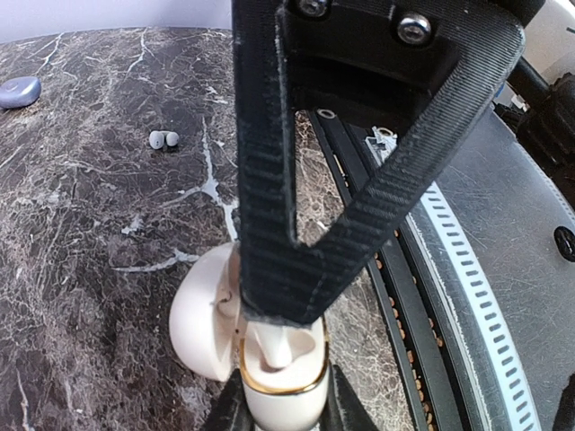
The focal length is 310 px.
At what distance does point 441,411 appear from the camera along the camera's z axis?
162 millimetres

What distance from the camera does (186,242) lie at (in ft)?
0.678

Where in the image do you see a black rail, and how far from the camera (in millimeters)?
(422,296), 225 millimeters

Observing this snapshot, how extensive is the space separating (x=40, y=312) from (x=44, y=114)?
0.234m

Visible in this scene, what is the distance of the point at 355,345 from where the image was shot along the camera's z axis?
18.5 cm

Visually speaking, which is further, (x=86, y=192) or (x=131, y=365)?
(x=86, y=192)

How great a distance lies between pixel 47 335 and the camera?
14.1cm

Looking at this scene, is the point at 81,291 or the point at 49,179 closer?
the point at 81,291

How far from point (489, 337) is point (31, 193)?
0.399 m

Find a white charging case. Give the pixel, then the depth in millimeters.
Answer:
(280, 400), 60 millimeters

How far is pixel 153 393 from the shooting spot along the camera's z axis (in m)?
0.141

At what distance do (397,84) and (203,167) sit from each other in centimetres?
20.5

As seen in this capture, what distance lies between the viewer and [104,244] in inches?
7.49

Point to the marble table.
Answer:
(81, 233)

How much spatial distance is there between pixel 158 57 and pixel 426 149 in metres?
0.438

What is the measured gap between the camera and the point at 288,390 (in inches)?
2.37

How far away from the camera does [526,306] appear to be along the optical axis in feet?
0.749

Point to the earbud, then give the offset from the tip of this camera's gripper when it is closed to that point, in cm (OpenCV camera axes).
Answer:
(274, 347), offset (-0.4, -2.5, -2.8)

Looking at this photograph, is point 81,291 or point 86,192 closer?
point 81,291

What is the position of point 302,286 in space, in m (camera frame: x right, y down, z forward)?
(0.004, 0.014, 0.059)

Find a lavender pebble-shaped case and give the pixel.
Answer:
(18, 90)

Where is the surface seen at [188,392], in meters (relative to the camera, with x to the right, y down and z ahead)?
(-0.051, 0.097, 0.146)
